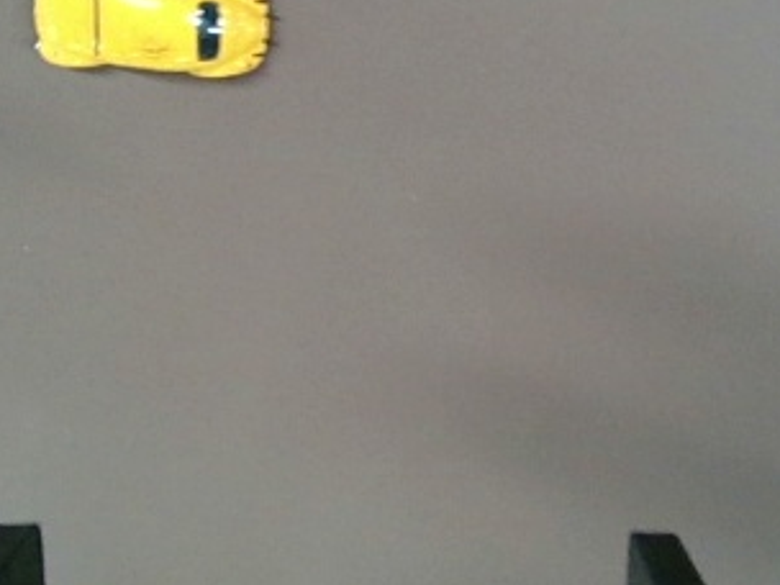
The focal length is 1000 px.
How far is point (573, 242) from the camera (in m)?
0.473
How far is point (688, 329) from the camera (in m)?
0.481
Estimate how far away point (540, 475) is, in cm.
50.8
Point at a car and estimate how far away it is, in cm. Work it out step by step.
Pixel: (152, 19)
Edge pixels: (34, 10), (270, 28)
Size in pixels = sqrt((270 - 34)**2 + (28 - 10)**2) = 237 px
Actual size ~ 10.3 cm
Distance from the camera = focal length * actual size / size in pixels = 1000 * 10.3 / 237 = 43.5 cm
